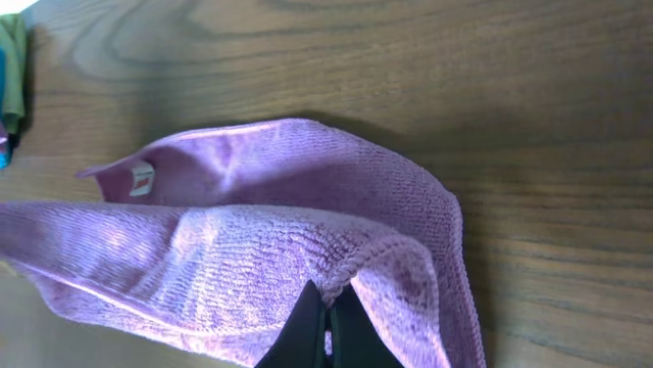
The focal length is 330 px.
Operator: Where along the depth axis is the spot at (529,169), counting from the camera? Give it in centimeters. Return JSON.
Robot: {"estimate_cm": 13.8}
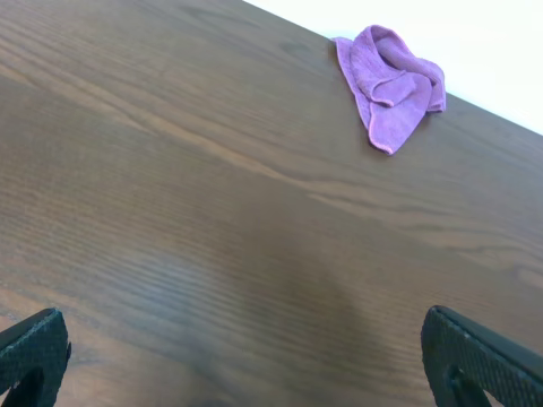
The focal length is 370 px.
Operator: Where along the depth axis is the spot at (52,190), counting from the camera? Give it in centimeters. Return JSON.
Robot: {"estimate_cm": 23.4}
